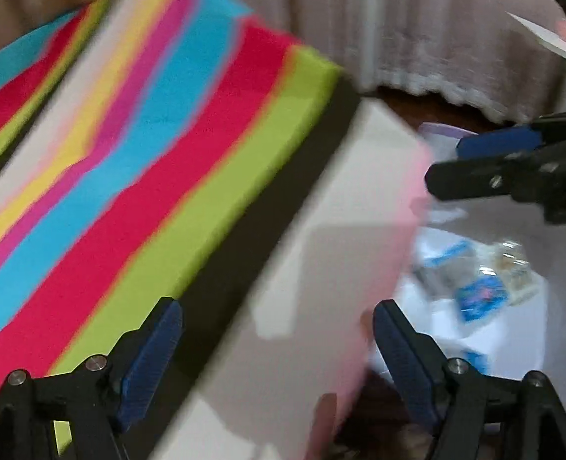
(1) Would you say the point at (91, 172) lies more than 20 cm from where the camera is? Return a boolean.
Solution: true
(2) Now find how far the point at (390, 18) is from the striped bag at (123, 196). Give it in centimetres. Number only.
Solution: 145.3
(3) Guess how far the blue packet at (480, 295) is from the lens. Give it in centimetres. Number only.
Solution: 27.6
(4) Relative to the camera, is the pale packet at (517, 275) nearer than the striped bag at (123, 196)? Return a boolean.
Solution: false
